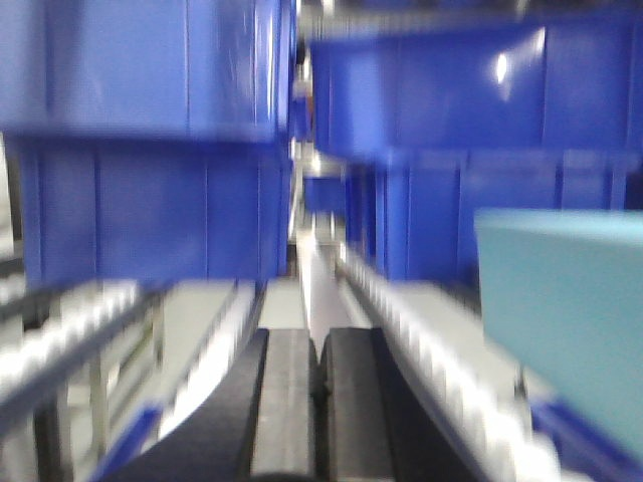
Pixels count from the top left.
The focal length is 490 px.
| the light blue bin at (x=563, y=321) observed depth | 0.291 meters |
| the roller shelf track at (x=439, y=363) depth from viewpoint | 0.407 meters |
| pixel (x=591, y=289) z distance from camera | 0.267 meters |
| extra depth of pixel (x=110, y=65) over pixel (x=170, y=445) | 0.433 meters |
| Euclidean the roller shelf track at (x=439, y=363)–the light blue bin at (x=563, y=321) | 0.136 meters |
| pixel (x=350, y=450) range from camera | 0.073 meters |
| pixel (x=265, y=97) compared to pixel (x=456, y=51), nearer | Pixel (x=265, y=97) |
